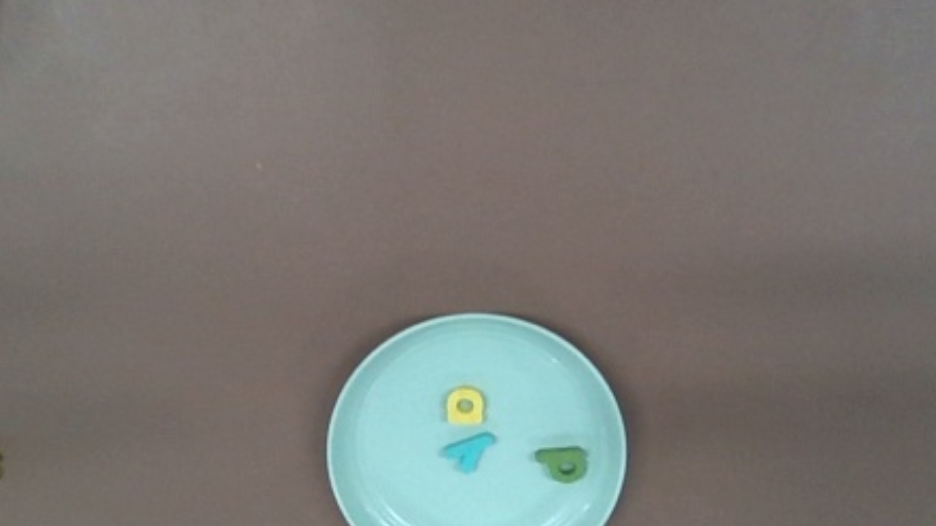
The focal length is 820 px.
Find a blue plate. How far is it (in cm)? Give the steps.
Pixel: (478, 440)
Endpoints: (327, 451), (625, 451)
Apparent size = 625 - 327 = 298 px
Real size ~ 19.8 cm
Depth = focal length * real size / apparent size = 820 * 19.8 / 298 = 54.5 cm
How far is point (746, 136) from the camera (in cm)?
51.0
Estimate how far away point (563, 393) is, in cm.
54.9
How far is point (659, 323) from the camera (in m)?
0.542
